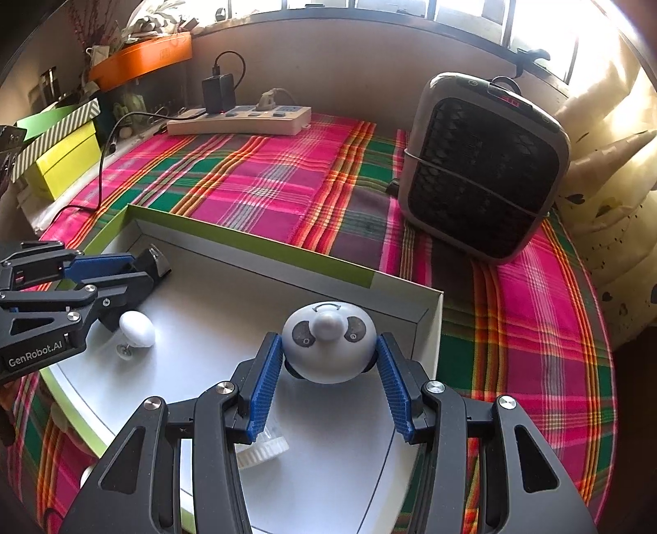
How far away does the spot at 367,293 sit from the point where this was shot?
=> 0.138 metres.
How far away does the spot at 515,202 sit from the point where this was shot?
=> 0.129 metres.
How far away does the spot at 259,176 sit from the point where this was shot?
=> 0.238 metres.
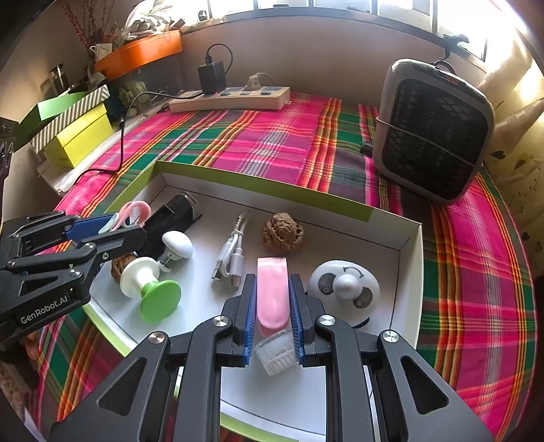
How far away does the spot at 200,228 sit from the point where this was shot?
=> 0.168 metres.
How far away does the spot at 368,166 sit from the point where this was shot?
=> 0.210 metres.
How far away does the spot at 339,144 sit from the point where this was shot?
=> 0.242 metres.
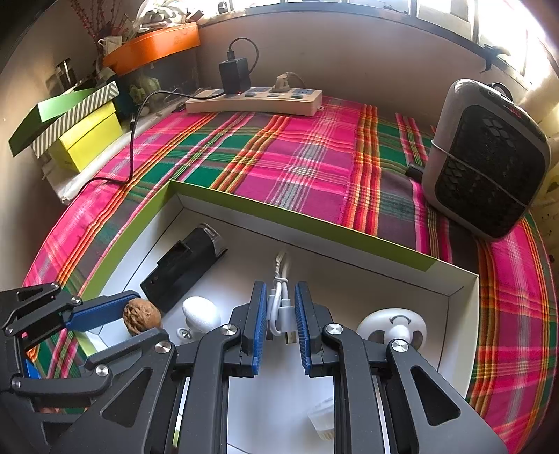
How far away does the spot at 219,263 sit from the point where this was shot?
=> 0.150 metres.
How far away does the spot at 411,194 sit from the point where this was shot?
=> 0.183 metres.
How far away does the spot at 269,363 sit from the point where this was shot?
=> 0.109 metres.
